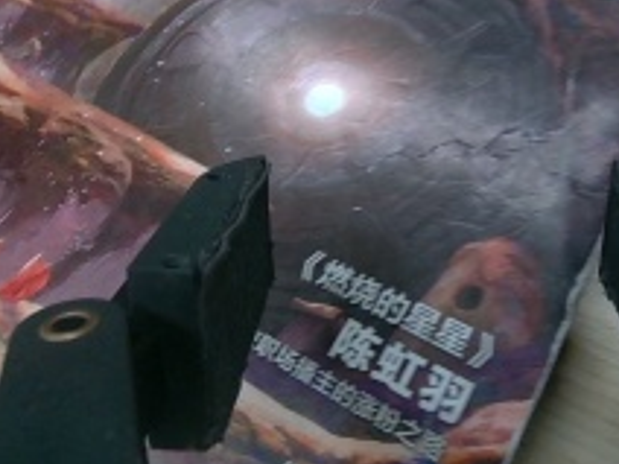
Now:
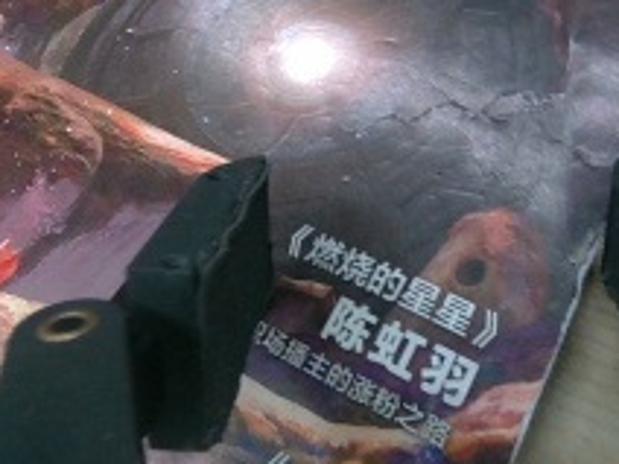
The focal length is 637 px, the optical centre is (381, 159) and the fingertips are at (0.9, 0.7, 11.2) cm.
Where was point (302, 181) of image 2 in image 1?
[316, 209]
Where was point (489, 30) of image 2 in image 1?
[493, 73]
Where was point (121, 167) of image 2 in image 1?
[148, 191]
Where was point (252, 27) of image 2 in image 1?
[274, 65]
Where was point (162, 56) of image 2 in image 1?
[189, 89]
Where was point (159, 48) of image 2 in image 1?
[186, 81]
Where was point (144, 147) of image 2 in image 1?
[170, 173]
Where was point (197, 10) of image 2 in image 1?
[223, 47]
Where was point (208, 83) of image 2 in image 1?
[232, 115]
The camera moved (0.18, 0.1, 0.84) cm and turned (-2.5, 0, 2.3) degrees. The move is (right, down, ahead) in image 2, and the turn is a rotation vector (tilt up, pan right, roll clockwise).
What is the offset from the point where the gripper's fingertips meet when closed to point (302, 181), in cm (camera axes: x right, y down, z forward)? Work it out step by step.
In image 1: (316, 209)
Lens distortion: small
Corrected for the turn = (316, 209) rotated by (2.5, 0, -2.3) degrees = (318, 184)
Parallax in x = 318 − 302 = 16 px
Pixels from centre = 318 − 381 = -63 px
Depth = (focal length × move right − pixels from centre × move ahead) / parallax = (637 × 0.18 − (-63) × 0.84) / 16 = (114.66 − (-52.92)) / 16 = 167.58 / 16 = 10.5 cm
Right of the camera = (x − centre x) × depth / focal length = (302 − 381) × 10.5 / 637 = -1.3 cm
Down from the camera = (y − centre y) × depth / focal length = (181 − 159) × 10.5 / 637 = 0.4 cm
Offset = (right, down, depth) − fingertips = (-1.3, 0.4, 10.5) − (0.9, 0.7, 11.2) = (-2.2, -0.3, -0.7) cm
Is that point where the fingertips would close? maybe
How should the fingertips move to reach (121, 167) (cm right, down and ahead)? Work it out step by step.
In image 1: (148, 191)
Lens distortion: small
Corrected for the turn = (148, 191) rotated by (2.5, 0, -2.3) degrees = (149, 172)
Parallax in x = 149 − 121 = 28 px
Pixels from centre = 149 − 381 = -232 px
Depth = (focal length × move right − pixels from centre × move ahead) / parallax = (637 × 0.18 − (-232) × 0.84) / 28 = (114.66 − (-194.88)) / 28 = 309.54 / 28 = 11.1 cm
Right of the camera = (x − centre x) × depth / focal length = (121 − 381) × 11.1 / 637 = -4.5 cm
Down from the camera = (y − centre y) × depth / focal length = (167 − 159) × 11.1 / 637 = 0.1 cm
Offset = (right, down, depth) − fingertips = (-4.5, 0.1, 11.1) − (0.9, 0.7, 11.2) = (-5.4, -0.6, -0.1) cm
Is that point where the fingertips would close? no
